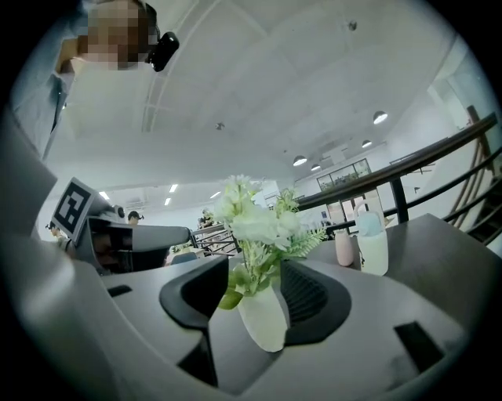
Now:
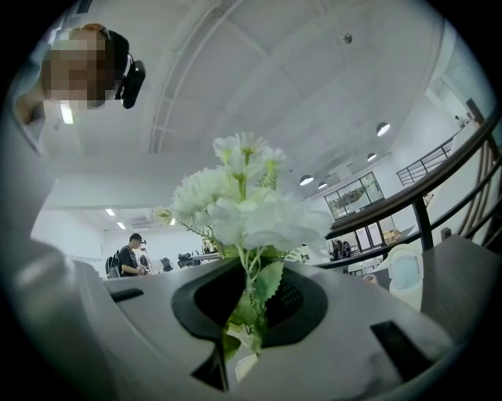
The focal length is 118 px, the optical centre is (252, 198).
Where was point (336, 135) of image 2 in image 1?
[332, 118]
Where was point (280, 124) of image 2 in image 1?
[275, 104]
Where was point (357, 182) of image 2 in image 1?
[350, 167]
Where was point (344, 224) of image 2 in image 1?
[323, 195]
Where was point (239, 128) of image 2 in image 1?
[233, 105]
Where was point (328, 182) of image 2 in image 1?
[321, 164]
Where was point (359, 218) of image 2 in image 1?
[337, 190]
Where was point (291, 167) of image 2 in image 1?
[285, 147]
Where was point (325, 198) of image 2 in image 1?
[317, 180]
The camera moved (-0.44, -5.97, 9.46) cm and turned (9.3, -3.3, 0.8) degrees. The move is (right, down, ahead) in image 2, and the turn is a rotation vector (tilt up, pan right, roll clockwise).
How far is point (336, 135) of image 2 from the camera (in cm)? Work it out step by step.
Same point in image 1: (332, 118)
Lens distortion: too large to triangulate
Depth ≈ 359.7 cm
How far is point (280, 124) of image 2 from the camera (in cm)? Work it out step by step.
Same point in image 1: (275, 104)
Lens distortion: too large to triangulate
Depth ≈ 297.9 cm
